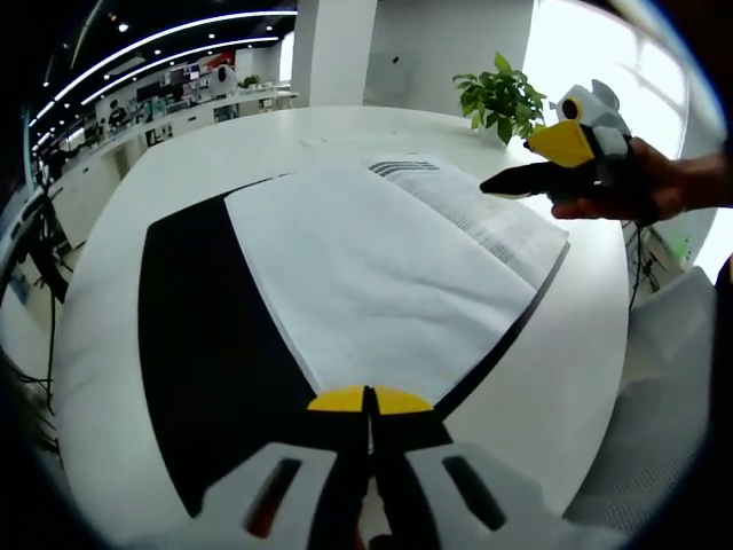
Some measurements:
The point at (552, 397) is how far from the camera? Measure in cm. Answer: 12.1 cm.
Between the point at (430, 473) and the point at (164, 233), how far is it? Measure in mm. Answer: 304 mm.
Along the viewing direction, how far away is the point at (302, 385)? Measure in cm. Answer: 12.0 cm.
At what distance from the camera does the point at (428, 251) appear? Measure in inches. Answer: 7.9 in.
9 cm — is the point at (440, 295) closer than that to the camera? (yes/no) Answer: No.
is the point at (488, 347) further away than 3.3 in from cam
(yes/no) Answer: Yes.
